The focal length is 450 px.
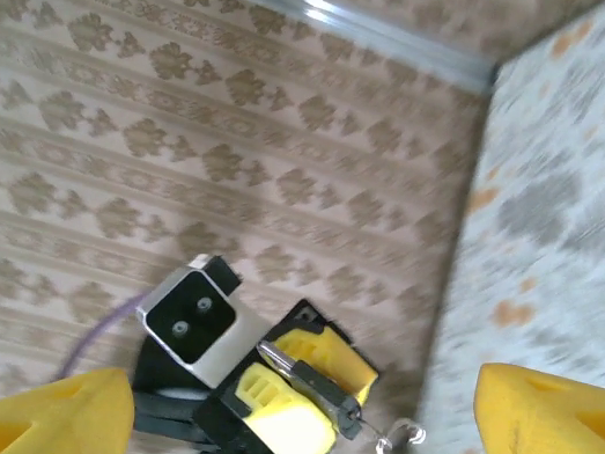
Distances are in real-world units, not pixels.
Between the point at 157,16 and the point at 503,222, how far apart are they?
26.14 inches

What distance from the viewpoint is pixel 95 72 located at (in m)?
0.74

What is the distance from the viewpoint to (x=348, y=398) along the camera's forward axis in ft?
0.63

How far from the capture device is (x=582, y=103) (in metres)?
0.59

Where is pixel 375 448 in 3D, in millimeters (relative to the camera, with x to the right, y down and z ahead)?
(131, 397, 815)

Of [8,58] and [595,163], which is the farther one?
[8,58]

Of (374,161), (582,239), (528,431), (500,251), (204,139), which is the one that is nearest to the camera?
(528,431)

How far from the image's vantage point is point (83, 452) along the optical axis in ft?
0.24

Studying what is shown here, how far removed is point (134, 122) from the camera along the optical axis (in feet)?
2.46

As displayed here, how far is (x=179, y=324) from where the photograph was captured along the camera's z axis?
250 millimetres

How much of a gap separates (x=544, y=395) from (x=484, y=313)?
0.64 meters

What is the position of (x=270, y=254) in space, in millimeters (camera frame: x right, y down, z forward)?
(-57, 47, 791)

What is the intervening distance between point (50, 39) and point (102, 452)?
823 mm

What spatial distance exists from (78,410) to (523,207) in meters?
0.68

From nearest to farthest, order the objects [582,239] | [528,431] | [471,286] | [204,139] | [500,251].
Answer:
[528,431]
[582,239]
[500,251]
[471,286]
[204,139]

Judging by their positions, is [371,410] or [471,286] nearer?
[471,286]

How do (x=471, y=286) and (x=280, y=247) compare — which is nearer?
(x=471, y=286)

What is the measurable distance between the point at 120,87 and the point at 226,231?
0.30 metres

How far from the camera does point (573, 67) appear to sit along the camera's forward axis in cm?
62.7

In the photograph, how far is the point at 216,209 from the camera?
2.541 ft

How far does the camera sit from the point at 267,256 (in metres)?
0.79

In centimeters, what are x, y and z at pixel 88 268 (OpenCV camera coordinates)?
(-34.4, 6.6, 72.2)

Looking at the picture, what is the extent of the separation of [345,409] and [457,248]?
64.8 centimetres
